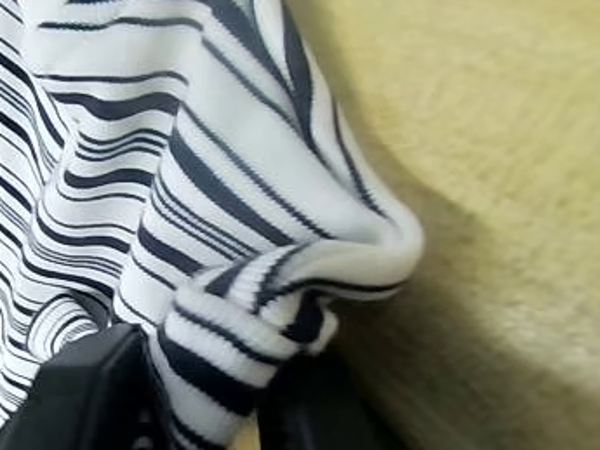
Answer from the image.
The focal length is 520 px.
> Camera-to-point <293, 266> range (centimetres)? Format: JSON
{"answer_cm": 6.5}
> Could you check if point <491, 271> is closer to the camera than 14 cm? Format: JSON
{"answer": true}
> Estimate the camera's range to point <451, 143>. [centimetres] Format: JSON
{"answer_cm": 7.8}
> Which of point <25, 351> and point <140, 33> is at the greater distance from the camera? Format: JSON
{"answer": "point <25, 351>"}
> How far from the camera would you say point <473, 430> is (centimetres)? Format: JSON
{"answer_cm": 7.1}
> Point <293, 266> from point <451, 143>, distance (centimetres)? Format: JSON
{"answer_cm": 2.9}
